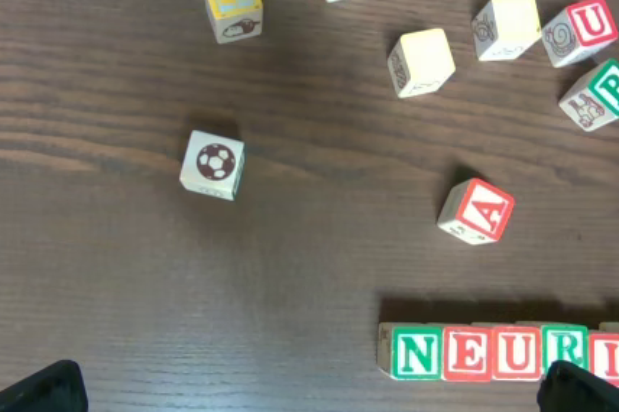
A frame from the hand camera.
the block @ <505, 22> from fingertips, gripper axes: Right: 5 inches; up: 2 inches; forward: 10 inches
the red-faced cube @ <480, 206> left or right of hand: Right
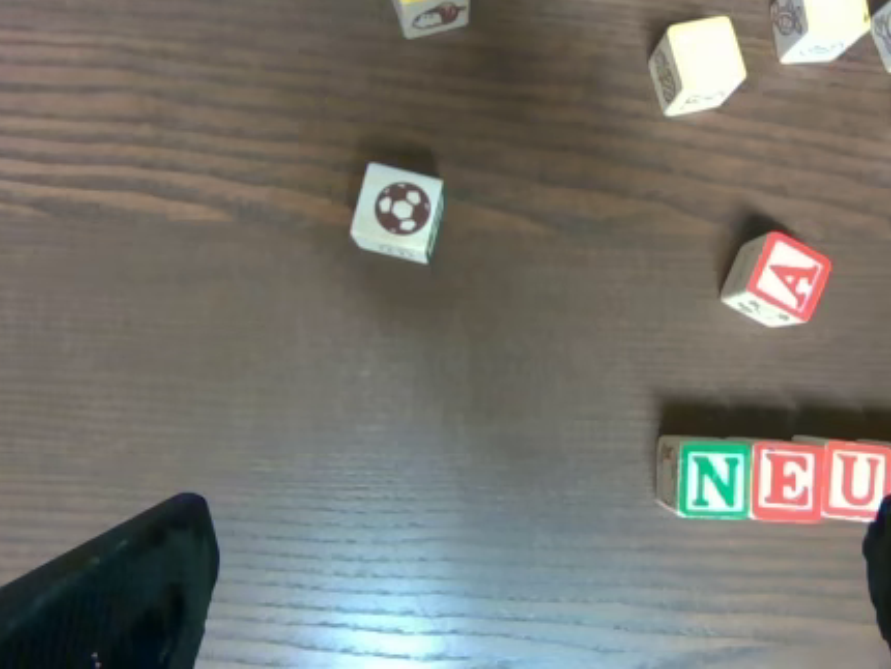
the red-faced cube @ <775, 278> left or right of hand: Right
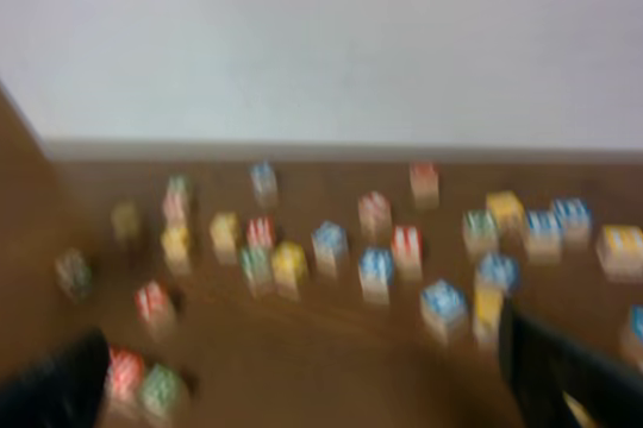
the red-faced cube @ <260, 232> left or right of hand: Left
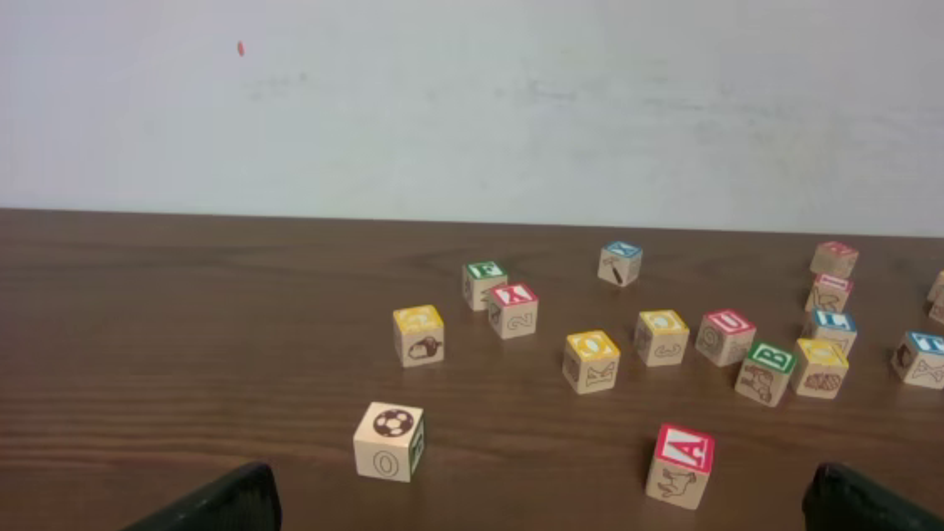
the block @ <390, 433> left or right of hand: Left
